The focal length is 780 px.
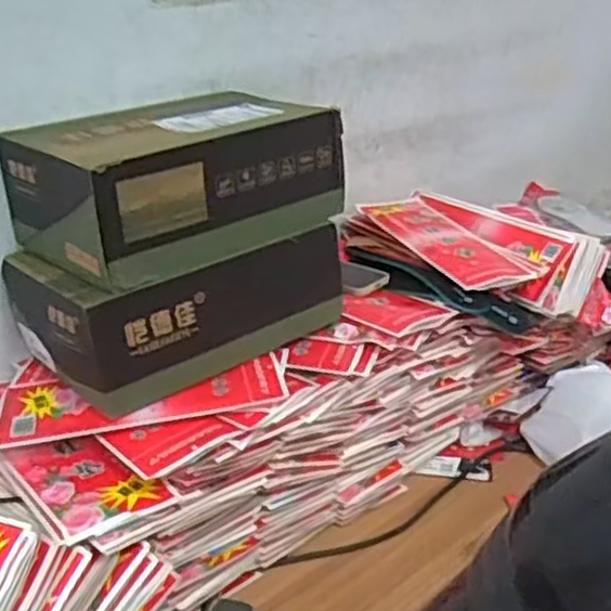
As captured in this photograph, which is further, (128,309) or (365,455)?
(365,455)

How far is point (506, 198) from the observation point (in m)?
1.60

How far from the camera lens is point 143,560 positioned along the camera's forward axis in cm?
75.6

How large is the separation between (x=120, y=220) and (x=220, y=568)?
1.254 feet

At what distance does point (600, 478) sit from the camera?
0.29 meters

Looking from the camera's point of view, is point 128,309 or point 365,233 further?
point 365,233

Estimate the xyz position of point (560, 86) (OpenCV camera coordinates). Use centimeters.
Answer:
(50.9, -43.8, 155.0)

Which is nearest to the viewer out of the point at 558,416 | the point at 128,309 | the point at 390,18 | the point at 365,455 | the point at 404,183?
the point at 128,309

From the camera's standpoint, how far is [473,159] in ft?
4.84

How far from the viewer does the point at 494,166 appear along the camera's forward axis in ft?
5.00

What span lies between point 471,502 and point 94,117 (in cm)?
66.4

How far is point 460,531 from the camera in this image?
947 mm

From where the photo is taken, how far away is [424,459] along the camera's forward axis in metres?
1.06

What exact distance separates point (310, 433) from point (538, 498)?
0.59 metres

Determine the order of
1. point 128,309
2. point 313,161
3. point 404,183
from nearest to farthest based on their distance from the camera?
1. point 128,309
2. point 313,161
3. point 404,183

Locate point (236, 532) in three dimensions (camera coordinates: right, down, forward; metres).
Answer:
(-0.074, 0.245, 0.843)

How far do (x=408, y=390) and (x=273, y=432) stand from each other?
23.2 cm

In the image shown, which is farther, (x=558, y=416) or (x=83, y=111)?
(x=558, y=416)

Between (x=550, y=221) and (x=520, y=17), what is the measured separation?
14.83 inches

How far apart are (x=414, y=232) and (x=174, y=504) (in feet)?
1.84

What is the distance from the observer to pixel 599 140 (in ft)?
5.63

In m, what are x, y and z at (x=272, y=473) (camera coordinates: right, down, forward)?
(-0.036, 0.185, 0.856)

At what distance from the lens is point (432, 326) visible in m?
0.96
